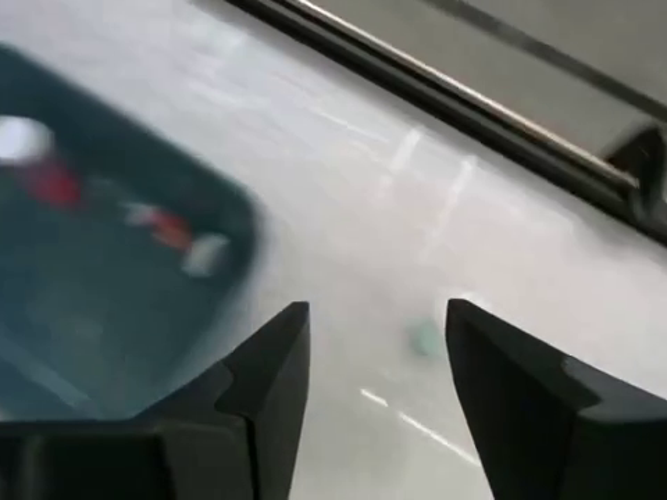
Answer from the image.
distance camera the surface at [79, 224]
(A) 15 centimetres
(B) 28 centimetres
B

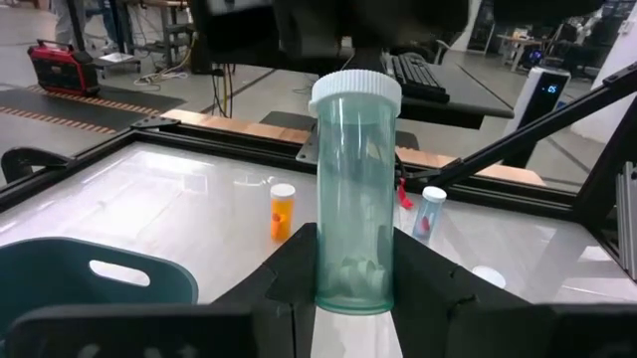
distance camera the surface at [546, 221]
(A) 46 centimetres
(B) 25 centimetres
A

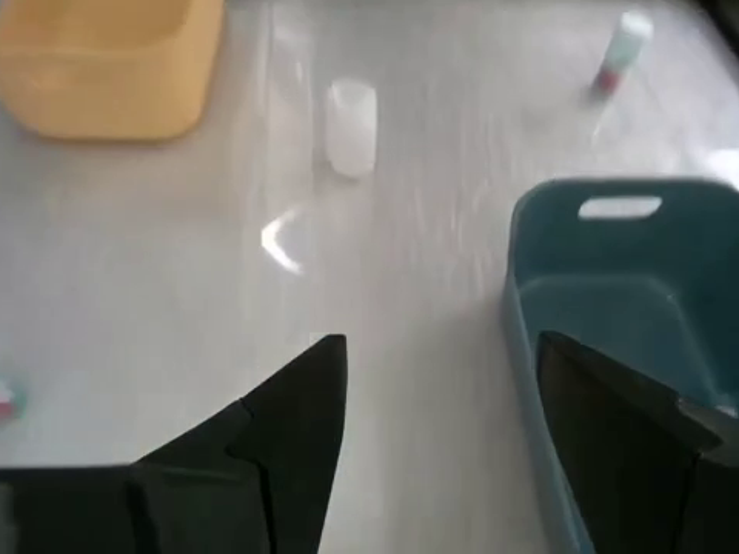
distance camera the surface at [456, 159]
(A) 23 centimetres
(B) 9 centimetres
(C) 14 centimetres
(D) 37 centimetres
D

